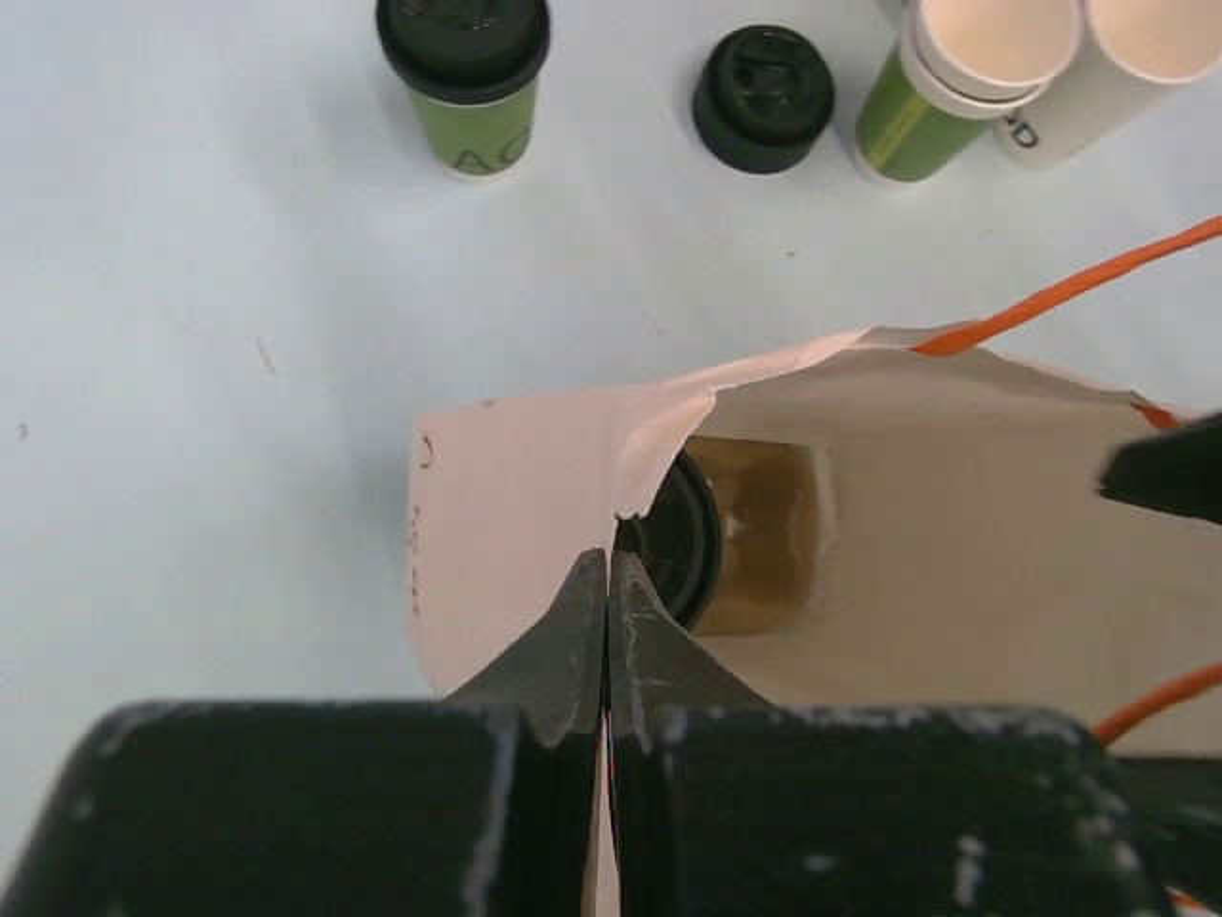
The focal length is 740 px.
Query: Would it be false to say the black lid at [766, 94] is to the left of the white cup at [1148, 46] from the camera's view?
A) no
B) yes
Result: A) no
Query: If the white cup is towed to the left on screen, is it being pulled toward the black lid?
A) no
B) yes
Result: B) yes
